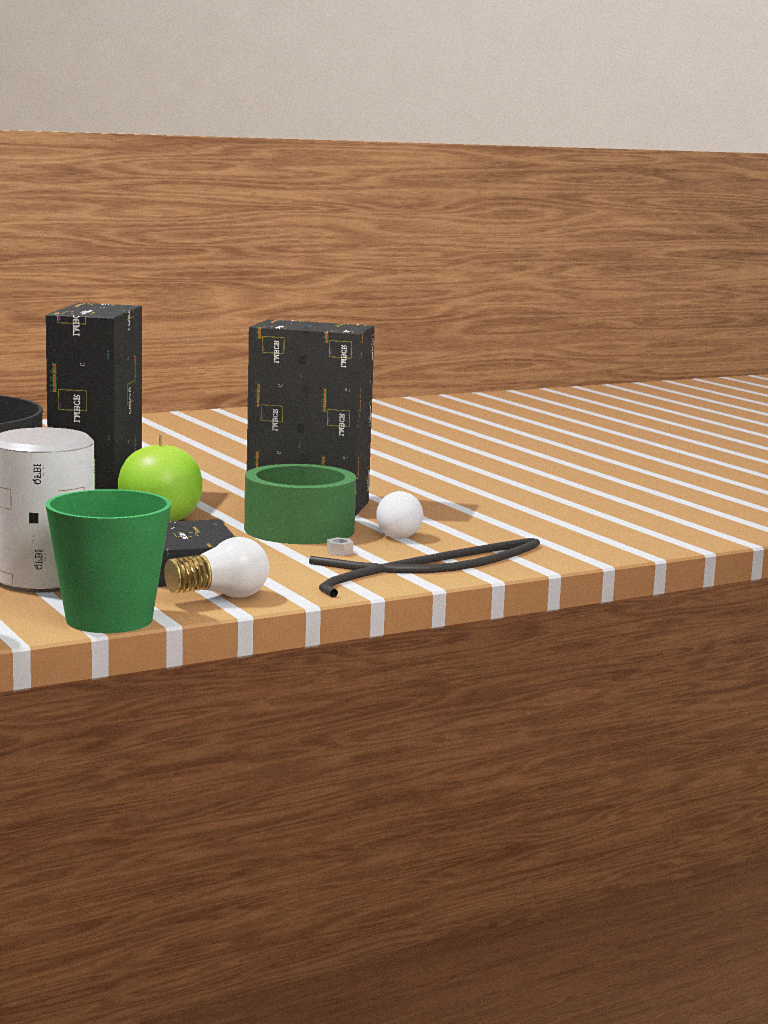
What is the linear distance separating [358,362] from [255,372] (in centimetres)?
9.4

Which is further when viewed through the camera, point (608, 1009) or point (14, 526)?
point (608, 1009)

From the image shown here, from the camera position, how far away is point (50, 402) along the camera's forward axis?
4.487ft

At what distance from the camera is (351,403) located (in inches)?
54.64

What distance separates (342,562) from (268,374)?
9.07 inches

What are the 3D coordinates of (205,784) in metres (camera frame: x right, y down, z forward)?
(-0.228, 0.349, 2.030)

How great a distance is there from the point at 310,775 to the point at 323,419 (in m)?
0.834

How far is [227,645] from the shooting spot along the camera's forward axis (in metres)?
1.116

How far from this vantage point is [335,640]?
1.161m

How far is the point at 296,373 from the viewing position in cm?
139.2

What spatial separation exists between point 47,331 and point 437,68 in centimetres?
247.3

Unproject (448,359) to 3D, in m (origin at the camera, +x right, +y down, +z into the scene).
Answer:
(0.084, -0.199, 2.073)

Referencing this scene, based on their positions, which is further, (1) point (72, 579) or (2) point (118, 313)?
(2) point (118, 313)

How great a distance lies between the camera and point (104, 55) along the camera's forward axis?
13.782 ft

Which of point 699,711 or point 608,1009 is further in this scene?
point 699,711

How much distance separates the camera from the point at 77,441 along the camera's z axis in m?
1.151

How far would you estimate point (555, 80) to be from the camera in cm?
347.2
